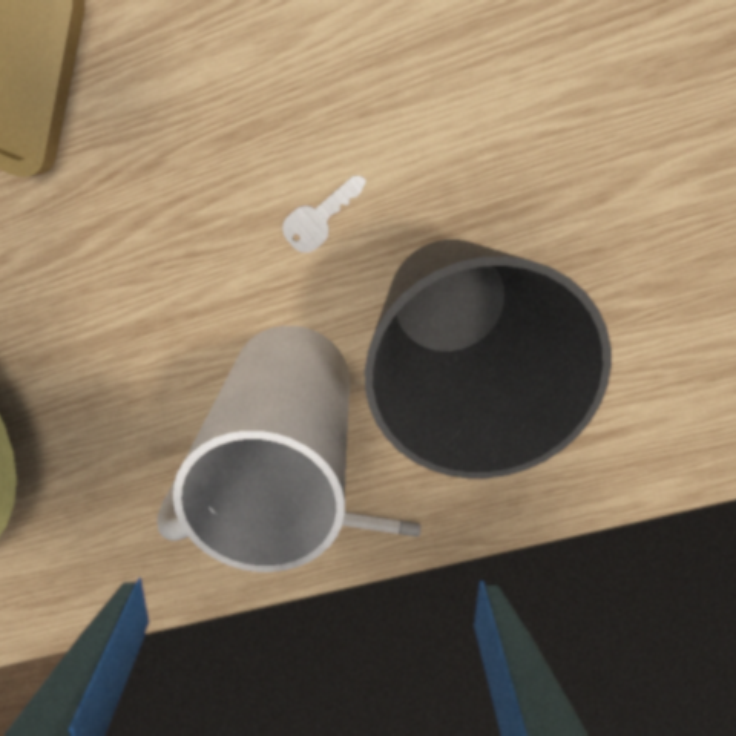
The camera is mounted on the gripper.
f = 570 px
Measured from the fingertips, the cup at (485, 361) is 6.8 in away.
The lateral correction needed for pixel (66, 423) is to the left.
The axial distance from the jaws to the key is 6.9 in.
